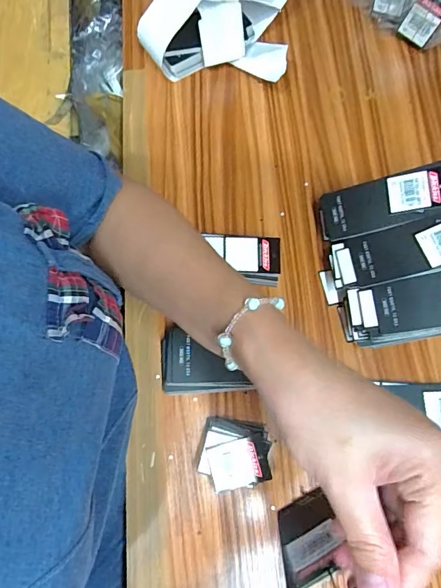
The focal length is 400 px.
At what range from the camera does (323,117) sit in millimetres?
482

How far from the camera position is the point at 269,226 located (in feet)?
1.42

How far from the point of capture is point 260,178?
44.4 cm

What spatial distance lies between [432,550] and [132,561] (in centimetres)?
26.8

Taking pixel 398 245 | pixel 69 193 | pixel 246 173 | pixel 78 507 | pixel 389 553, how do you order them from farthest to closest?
pixel 246 173, pixel 398 245, pixel 69 193, pixel 78 507, pixel 389 553

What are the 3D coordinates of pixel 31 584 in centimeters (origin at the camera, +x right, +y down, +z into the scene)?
(-9.2, 14.1, 18.3)

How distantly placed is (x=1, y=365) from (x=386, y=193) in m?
0.35

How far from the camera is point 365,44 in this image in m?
0.51

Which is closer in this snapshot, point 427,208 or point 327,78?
point 427,208

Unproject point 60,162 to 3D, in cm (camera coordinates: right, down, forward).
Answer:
(-10.3, -8.3, 25.9)

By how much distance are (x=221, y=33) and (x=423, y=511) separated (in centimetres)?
48.4

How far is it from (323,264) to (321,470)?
27.5 cm

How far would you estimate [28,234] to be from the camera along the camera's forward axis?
211 mm

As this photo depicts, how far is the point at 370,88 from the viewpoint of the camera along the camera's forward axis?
0.48 metres

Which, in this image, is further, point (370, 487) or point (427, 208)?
point (427, 208)

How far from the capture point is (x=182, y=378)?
35.0 centimetres

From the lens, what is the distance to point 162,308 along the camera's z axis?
276mm

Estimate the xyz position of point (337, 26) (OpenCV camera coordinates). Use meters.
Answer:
(0.141, -0.324, 0.517)

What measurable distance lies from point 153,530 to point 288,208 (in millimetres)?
339

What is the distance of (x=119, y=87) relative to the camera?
597 mm

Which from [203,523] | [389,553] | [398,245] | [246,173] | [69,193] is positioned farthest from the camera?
[246,173]

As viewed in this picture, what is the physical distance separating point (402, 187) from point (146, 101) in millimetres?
292
